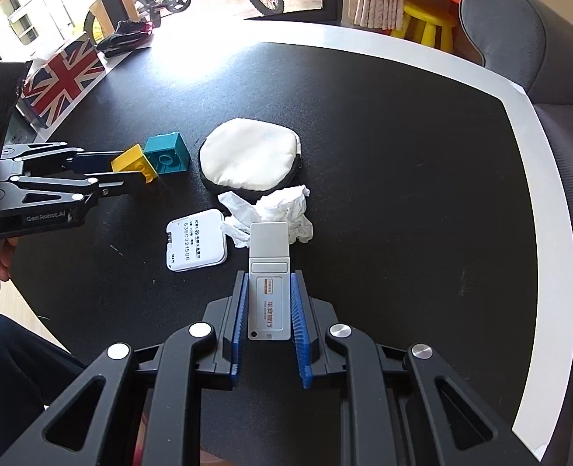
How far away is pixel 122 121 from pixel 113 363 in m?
0.316

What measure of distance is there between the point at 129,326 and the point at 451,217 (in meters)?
0.264

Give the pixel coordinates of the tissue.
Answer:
[281,210]

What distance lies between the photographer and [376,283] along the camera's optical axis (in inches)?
6.83

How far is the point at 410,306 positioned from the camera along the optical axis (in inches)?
6.49

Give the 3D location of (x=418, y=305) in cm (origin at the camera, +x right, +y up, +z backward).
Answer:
(9.1, -5.0, -16.5)

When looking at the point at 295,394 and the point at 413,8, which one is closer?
the point at 295,394

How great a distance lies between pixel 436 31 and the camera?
82.7 centimetres

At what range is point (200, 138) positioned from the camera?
0.241m

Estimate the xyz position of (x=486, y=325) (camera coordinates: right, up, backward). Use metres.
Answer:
(0.149, -0.071, -0.151)

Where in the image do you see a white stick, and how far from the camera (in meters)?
[269,280], 0.123 meters

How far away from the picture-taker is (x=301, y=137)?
0.231 metres

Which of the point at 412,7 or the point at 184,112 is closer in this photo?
the point at 184,112

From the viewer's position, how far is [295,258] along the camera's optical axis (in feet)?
0.605

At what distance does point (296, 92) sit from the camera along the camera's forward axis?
0.261 metres

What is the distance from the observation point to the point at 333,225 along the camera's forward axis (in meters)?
0.194

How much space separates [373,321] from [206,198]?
15.6cm

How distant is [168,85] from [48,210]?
25.7cm

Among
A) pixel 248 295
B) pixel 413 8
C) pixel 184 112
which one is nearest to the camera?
pixel 248 295
